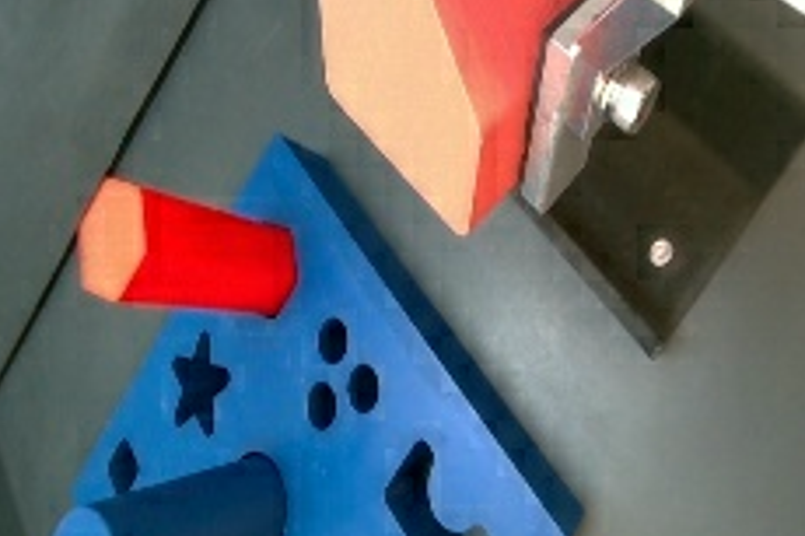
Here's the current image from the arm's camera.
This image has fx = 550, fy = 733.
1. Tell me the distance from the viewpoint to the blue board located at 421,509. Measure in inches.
around 11.4 inches
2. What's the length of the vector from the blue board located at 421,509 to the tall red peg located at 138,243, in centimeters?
around 17.3 centimeters
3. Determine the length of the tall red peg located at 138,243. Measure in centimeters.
around 10.3 centimeters
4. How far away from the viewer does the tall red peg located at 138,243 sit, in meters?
around 0.221 meters
